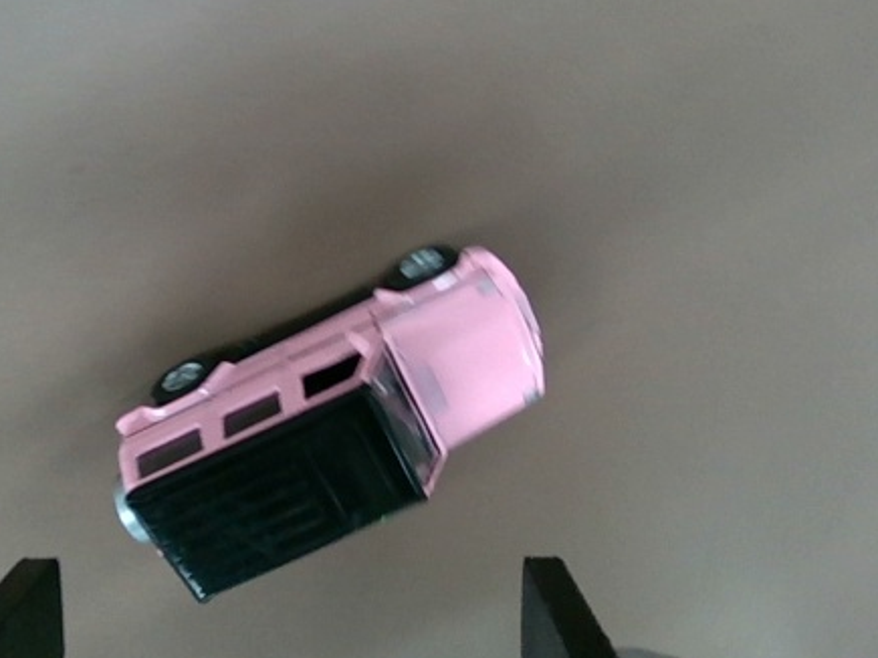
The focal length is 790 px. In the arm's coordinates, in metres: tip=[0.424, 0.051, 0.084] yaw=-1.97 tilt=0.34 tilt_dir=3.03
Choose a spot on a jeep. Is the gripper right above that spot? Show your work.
Jeep: pixel (327, 420)
Where the gripper would land: (286, 450)
Offset right in the image ≈ 0.012 m
Offset up in the image ≈ 0.008 m
Image right, in the arm's axes = (cos(yaw), sin(yaw)) = (cos(-1.97), sin(-1.97)) = (-0.389, -0.921)
Image up, in the arm's axes = (-sin(yaw), cos(yaw)) = (0.921, -0.389)
Move = offset right × image right + offset up × image up = 0.012 × (-0.389, -0.921) + 0.008 × (0.921, -0.389) = (0.003, -0.014) m
Goal = tip + move = (0.424, 0.051) + (0.003, -0.014) = (0.427, 0.037) m
Distance to move = √(0.003² + (-0.014)²) = 0.014 m
Lined up (within 0.02 m)? 0.014 < 0.02, so yes
